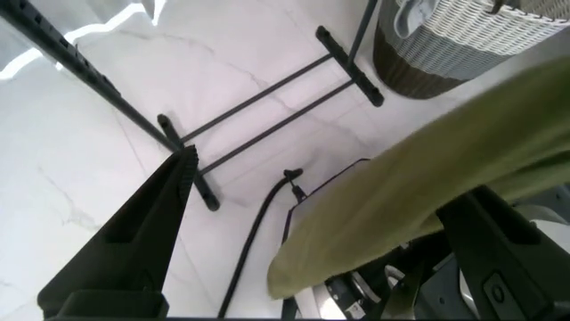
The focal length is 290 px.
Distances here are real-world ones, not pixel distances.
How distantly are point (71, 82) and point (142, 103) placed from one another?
0.967ft

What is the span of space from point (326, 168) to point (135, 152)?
0.69m

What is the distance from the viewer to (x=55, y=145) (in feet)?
3.41

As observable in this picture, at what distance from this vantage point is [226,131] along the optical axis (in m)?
1.08

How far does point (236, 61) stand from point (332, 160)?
1.807 ft

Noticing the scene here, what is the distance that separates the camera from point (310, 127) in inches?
43.00

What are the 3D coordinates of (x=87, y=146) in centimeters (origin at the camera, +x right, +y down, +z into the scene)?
(-70.7, -5.5, 104.3)

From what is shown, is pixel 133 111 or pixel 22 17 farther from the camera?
pixel 133 111

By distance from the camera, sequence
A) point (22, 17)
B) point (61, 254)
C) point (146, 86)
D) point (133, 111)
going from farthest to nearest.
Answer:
point (146, 86) > point (61, 254) > point (133, 111) > point (22, 17)

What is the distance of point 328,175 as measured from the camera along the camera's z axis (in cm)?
104.3

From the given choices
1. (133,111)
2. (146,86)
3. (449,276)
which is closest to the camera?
(449,276)

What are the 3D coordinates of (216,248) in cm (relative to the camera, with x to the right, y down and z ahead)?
(-22.0, 28.6, 96.3)

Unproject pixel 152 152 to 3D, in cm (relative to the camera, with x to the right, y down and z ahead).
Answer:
(-47.0, -3.2, 104.5)

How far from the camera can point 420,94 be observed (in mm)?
1084

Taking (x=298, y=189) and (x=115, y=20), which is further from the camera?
(x=115, y=20)

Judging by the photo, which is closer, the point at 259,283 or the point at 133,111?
the point at 133,111

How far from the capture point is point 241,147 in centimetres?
105.8

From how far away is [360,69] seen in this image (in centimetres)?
113.8

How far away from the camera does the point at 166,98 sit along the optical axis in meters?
1.11

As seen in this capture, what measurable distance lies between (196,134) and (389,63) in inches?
28.93

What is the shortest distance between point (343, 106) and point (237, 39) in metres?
0.51

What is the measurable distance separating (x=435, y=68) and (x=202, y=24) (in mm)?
907

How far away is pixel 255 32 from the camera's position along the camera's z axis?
1.20m
